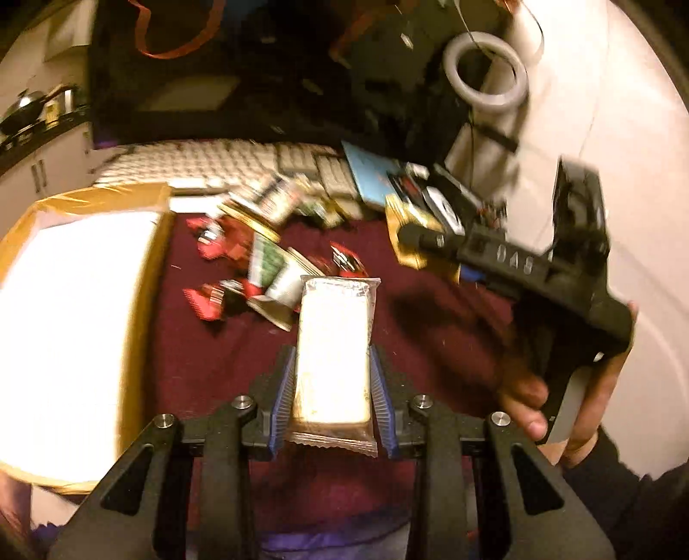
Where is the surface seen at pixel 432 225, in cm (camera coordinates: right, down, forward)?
(7.6, -4.5, 19.2)

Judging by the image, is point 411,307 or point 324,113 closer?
point 411,307

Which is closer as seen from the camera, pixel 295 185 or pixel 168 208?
pixel 168 208

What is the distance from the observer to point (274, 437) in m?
0.067

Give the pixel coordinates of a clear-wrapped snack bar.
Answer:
[334, 345]

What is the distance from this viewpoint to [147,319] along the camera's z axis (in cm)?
16.2

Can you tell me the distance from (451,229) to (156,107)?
1.669ft

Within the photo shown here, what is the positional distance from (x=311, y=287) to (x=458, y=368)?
0.532 ft

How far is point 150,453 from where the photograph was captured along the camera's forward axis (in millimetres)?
50

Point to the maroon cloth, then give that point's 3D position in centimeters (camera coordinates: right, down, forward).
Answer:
(431, 345), at (8.9, 5.5, 22.4)

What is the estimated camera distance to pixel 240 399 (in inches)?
3.05

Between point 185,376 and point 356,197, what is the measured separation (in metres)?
0.324

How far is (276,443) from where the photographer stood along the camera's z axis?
0.067 metres

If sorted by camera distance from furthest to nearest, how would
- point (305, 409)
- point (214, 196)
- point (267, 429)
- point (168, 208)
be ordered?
point (214, 196) → point (168, 208) → point (305, 409) → point (267, 429)

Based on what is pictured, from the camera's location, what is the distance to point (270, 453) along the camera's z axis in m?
0.063

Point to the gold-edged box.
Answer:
(86, 203)

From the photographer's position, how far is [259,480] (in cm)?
11.7

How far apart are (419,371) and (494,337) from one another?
0.118 metres

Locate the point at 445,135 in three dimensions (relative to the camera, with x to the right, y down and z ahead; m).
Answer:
(0.231, -0.304, 0.449)

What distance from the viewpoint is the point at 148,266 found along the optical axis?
0.171m
